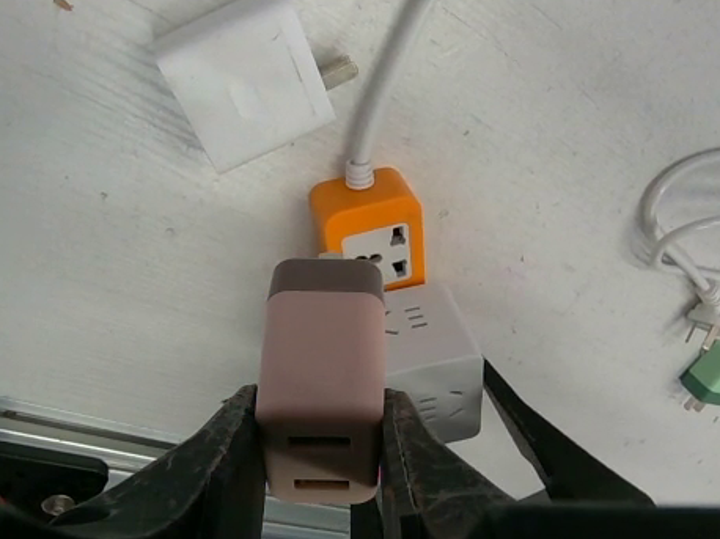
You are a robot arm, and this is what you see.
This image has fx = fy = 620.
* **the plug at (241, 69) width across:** 5 centimetres
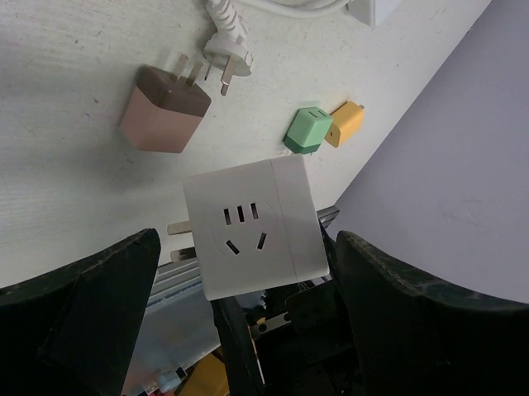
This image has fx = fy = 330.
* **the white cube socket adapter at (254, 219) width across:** 6 centimetres
